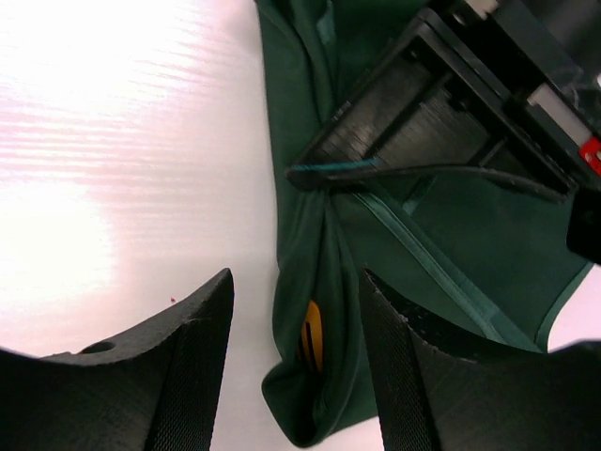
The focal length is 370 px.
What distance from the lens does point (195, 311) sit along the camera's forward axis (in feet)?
0.329

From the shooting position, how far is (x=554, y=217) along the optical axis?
0.843ft

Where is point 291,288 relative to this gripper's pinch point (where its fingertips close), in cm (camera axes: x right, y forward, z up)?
(-0.2, 3.2, -1.0)

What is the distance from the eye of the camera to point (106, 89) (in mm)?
150

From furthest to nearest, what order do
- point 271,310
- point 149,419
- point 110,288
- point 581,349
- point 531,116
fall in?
point 271,310, point 110,288, point 531,116, point 149,419, point 581,349

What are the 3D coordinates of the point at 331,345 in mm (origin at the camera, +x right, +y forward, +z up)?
(17, 185, -60)

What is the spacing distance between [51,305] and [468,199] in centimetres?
22.8

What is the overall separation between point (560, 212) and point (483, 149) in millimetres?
149

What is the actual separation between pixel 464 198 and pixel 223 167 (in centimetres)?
14.9

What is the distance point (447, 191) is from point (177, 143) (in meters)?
0.156

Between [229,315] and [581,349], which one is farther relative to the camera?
[229,315]

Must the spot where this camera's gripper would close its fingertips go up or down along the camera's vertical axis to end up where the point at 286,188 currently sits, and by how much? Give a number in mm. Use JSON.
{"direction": "up", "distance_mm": 39}

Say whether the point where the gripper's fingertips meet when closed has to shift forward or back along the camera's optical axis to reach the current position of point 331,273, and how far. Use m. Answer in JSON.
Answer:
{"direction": "forward", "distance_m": 0.032}

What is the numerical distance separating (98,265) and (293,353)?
0.100 m

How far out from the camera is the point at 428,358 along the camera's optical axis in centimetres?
7.0

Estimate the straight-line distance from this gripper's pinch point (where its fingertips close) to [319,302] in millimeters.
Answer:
42

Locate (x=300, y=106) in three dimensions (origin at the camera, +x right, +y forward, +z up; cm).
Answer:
(0.1, 17.5, 5.7)

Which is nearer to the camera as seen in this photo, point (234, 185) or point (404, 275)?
point (234, 185)

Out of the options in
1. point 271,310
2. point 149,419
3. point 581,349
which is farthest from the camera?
point 271,310

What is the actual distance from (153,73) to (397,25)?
0.127m

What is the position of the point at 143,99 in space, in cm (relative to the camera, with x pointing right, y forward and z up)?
(-6.6, 15.5, 5.4)

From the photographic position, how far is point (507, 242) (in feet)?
0.812

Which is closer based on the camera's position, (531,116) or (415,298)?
(531,116)

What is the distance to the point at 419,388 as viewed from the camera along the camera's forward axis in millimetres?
75

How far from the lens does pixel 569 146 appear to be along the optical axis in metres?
0.138

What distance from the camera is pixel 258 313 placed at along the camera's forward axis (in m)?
0.187

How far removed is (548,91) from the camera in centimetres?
13.3
